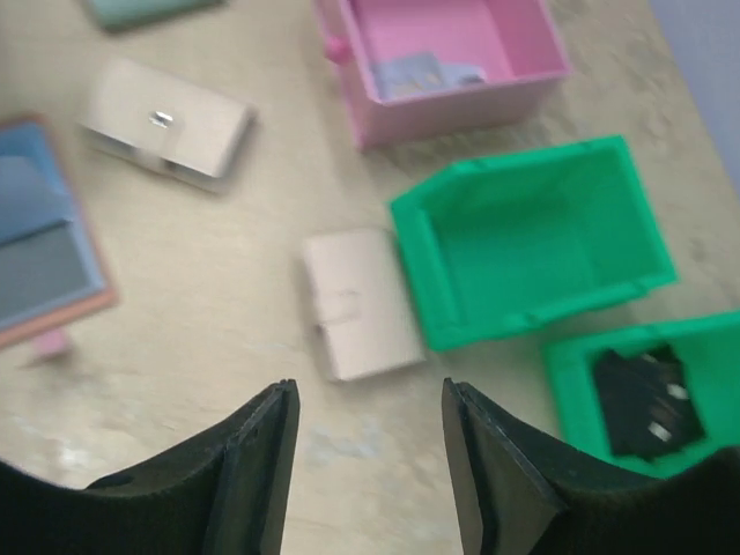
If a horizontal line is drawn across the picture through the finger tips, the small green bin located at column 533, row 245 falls above it.
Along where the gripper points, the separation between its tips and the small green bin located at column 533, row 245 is 25.7 centimetres.
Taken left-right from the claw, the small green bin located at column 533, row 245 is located 14.0 centimetres to the right.
